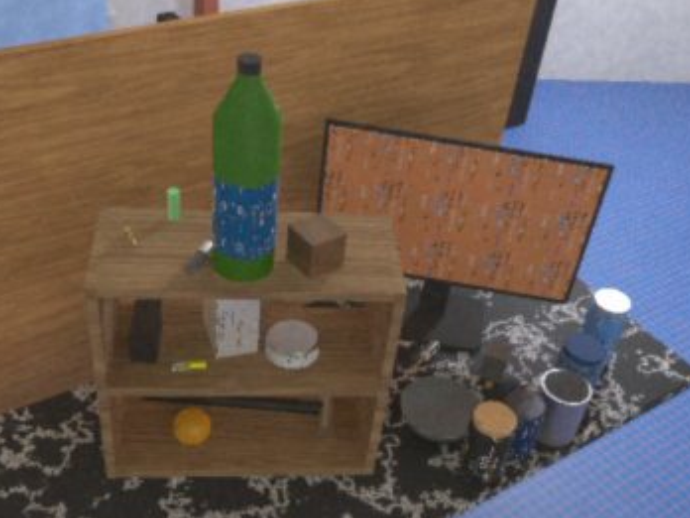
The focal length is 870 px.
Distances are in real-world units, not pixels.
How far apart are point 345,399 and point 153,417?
34.6 cm

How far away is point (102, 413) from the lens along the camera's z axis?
51.96 inches

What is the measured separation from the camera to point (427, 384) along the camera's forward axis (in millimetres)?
1622

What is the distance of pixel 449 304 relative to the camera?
72.65 inches

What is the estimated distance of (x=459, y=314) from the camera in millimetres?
1823

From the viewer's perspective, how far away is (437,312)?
5.947 ft

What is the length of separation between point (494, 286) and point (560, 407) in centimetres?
31.5

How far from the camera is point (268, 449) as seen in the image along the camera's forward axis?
1475mm

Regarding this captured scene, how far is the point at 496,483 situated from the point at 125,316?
27.15 inches

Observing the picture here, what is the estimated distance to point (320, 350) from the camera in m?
1.40

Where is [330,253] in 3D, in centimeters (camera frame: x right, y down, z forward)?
(-2.1, -0.8, 123.0)

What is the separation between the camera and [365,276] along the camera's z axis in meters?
1.25

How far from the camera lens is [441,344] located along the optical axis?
1.74 meters

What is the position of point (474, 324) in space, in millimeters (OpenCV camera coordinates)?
(269, 136, 1802)

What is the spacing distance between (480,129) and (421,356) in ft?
1.97

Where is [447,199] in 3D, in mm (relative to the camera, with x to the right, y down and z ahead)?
(190, -110, 1637)
